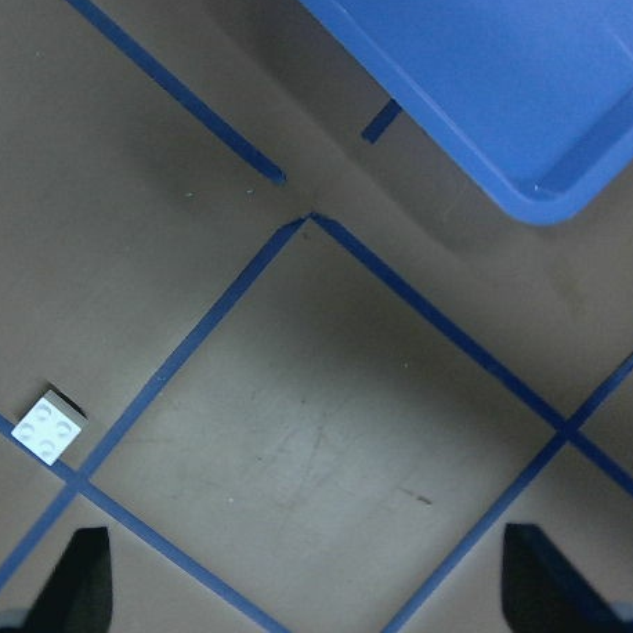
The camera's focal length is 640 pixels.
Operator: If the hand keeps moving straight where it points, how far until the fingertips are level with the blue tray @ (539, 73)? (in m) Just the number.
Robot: 0.267
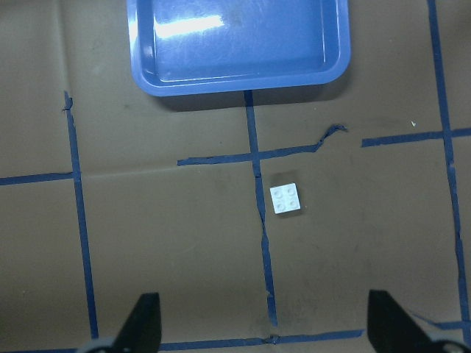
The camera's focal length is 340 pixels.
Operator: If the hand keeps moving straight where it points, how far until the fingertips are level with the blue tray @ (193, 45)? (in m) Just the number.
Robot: 0.301
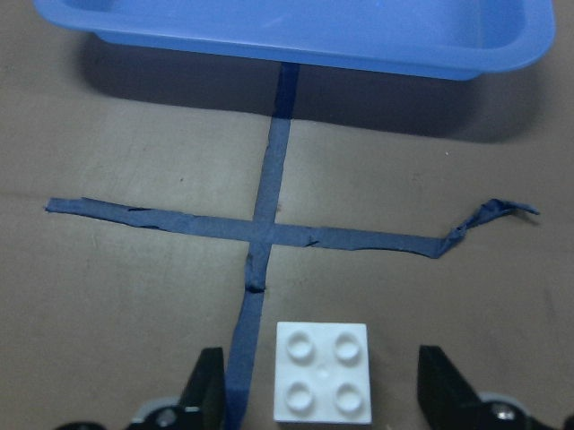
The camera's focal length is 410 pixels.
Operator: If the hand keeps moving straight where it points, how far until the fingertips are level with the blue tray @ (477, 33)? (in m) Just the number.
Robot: 0.088
